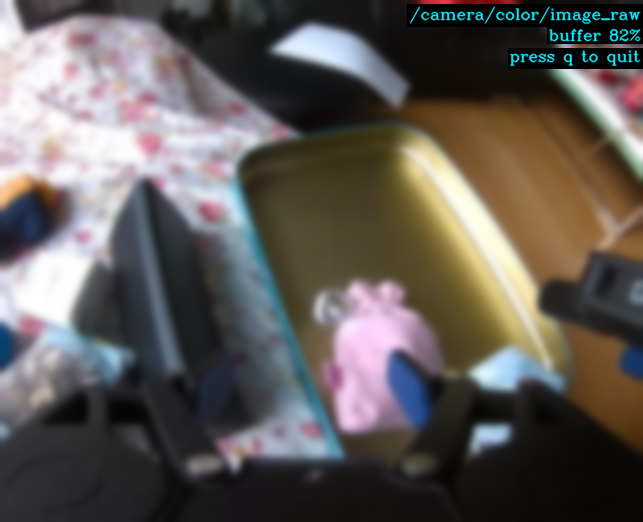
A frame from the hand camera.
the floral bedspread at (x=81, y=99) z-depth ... 33.1 cm
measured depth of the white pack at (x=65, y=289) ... 18.4 cm
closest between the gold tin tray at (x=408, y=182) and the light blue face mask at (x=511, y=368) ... The light blue face mask
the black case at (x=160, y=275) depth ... 17.6 cm
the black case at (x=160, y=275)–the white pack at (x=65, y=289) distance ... 7.4 cm
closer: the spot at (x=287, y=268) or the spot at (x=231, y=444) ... The spot at (x=231, y=444)
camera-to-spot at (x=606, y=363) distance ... 64.3 cm
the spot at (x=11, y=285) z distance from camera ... 21.5 cm
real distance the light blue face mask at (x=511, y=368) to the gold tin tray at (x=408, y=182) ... 19.5 cm
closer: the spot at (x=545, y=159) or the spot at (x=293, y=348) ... The spot at (x=293, y=348)
